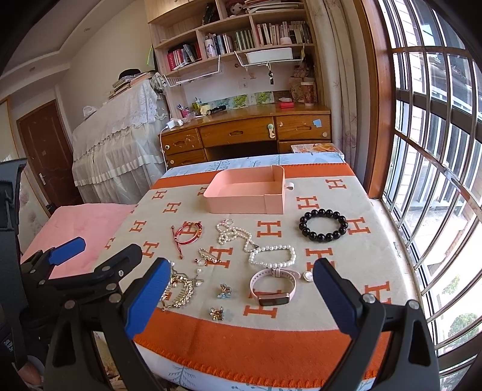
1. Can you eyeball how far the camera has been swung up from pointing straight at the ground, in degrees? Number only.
57
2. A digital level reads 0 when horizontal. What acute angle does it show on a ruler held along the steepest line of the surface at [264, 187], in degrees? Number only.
2
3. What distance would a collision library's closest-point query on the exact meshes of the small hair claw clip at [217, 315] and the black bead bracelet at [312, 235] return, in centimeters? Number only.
18.4
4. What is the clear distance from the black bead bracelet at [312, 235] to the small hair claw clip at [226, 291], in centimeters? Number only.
15.6
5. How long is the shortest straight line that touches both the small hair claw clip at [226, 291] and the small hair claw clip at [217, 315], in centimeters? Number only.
2.4
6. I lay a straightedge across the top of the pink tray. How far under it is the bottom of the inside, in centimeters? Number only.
4.4
